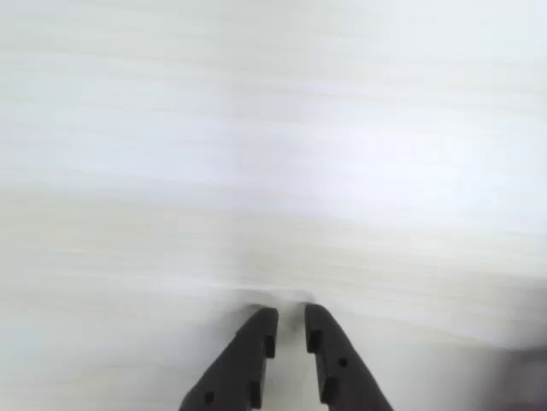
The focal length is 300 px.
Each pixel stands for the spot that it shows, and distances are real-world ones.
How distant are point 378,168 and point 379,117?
0.067 feet

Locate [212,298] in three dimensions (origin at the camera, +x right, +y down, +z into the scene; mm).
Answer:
(-16, 31, 126)

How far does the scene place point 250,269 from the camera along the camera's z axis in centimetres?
12.5

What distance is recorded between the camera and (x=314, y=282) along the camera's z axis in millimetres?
124

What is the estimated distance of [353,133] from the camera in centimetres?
12.1

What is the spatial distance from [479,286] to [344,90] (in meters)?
0.10

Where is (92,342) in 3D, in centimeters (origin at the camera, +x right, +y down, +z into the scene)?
(-6.8, 5.0, 12.9)

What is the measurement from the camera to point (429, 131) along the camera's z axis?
4.73 inches

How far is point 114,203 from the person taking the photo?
4.96 inches

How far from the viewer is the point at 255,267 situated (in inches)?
4.91

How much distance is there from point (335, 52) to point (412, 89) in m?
0.03

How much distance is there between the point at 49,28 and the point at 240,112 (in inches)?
3.51

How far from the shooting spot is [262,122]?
0.12 m

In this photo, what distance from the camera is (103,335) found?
128 mm

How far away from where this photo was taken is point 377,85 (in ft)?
0.39

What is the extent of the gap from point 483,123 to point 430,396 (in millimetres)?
114

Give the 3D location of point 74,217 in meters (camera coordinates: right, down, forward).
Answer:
(-0.074, -0.003, 0.127)

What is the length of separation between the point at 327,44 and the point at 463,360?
0.14m
